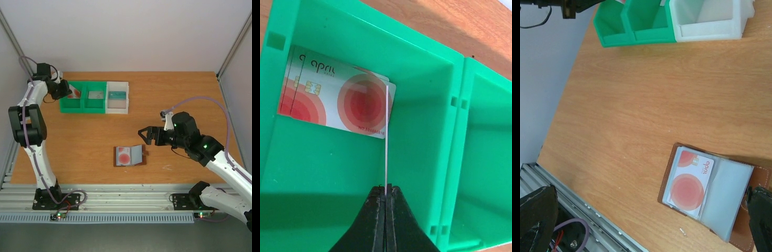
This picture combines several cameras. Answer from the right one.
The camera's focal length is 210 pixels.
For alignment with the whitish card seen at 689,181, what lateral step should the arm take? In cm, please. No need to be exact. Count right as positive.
6
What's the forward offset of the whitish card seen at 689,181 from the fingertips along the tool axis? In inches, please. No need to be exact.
7
